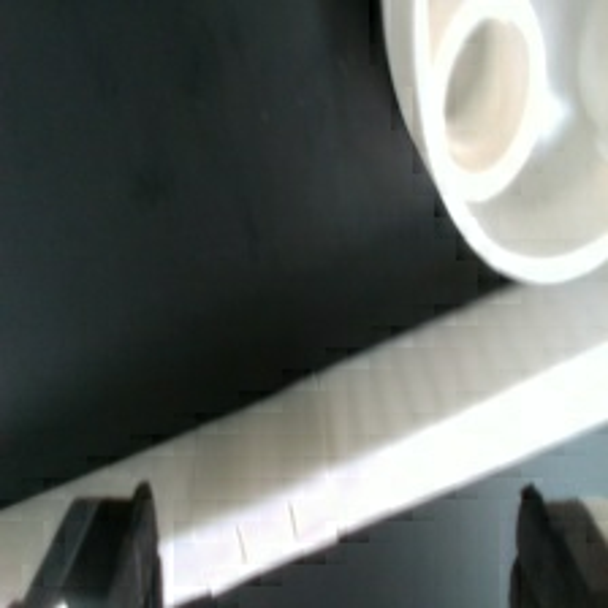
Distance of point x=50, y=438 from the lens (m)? 0.172 m.
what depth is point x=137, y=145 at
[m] It's about 0.142 m away.
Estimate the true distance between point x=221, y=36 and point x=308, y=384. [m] It's about 0.084 m.
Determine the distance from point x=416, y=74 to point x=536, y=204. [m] Roughly 0.066 m.
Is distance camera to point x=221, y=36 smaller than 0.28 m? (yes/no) Yes.
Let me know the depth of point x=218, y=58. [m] It's 0.137 m away.
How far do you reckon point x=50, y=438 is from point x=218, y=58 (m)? approx 0.111 m
